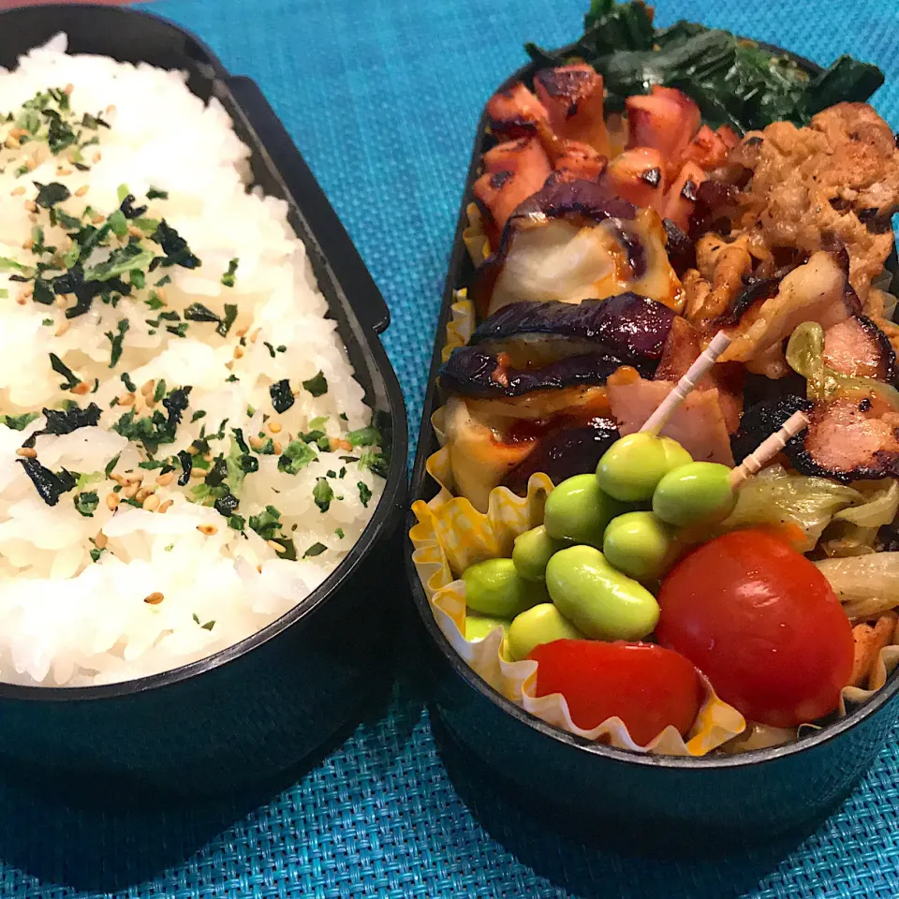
What is the true 3D distance from the surface at <641, 218> to the red cherry tomato at <758, 626>? Answer: 7 centimetres
Length of the straight line joining the edamame bean at <599, 596> and the surface at <213, 465>? Answer: 7 centimetres
10 centimetres: is the grilled pork slice at <795, 306> farther than that from the camera? Return a boolean. Answer: True
what is distance of the red cherry tomato at <758, 626> to the camera Answer: 18 centimetres
